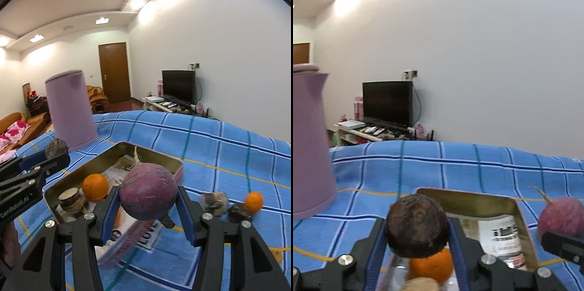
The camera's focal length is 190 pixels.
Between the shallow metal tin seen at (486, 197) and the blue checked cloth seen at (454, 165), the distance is 12cm.
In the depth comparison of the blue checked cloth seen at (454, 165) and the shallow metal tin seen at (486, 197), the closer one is the shallow metal tin.
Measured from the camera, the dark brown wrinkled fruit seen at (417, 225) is 10cm away.
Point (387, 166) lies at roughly 35cm from the camera.
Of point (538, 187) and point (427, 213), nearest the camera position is point (427, 213).
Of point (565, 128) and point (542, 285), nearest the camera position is point (542, 285).
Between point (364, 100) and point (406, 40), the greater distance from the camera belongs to point (364, 100).
